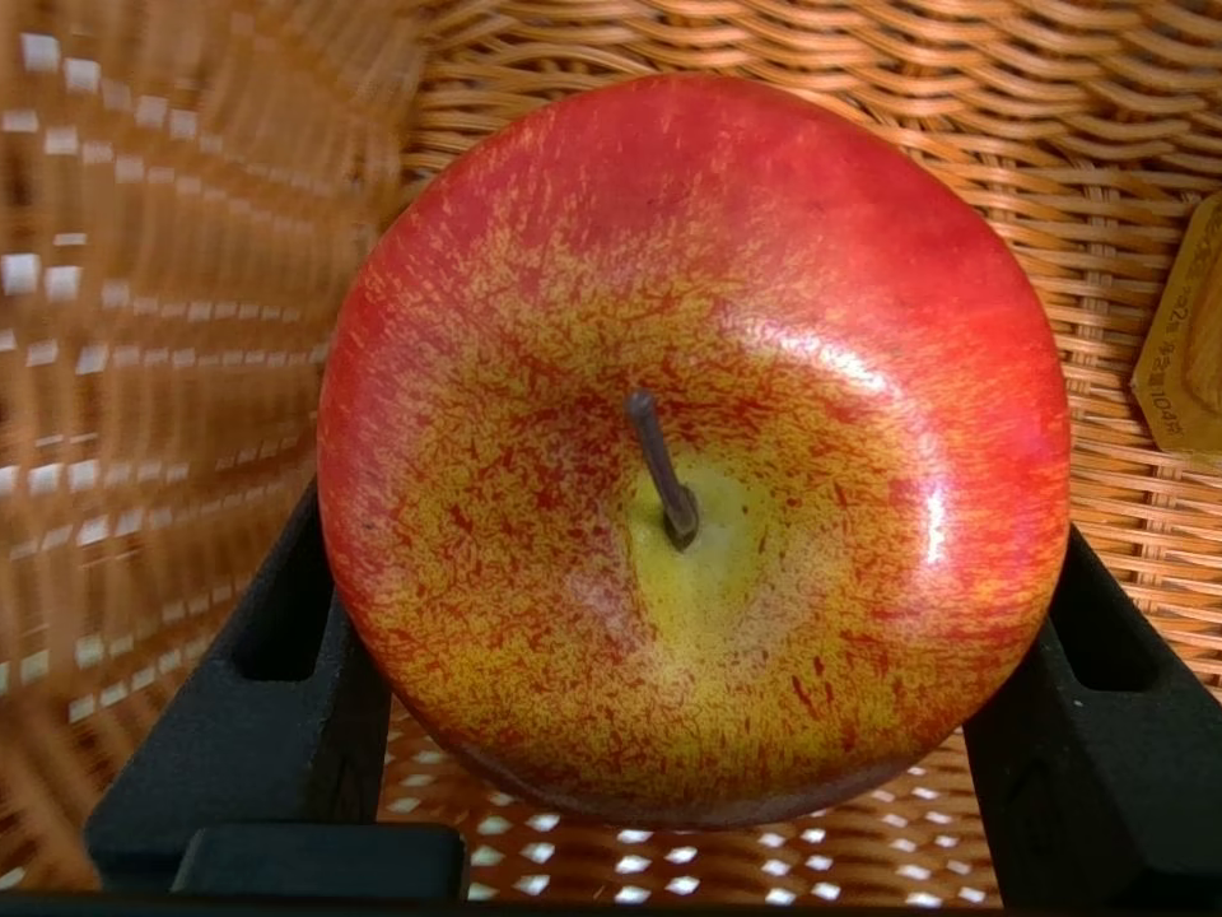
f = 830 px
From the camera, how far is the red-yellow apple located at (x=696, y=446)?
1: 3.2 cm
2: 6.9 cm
2
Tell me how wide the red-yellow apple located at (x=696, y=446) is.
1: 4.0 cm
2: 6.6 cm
2
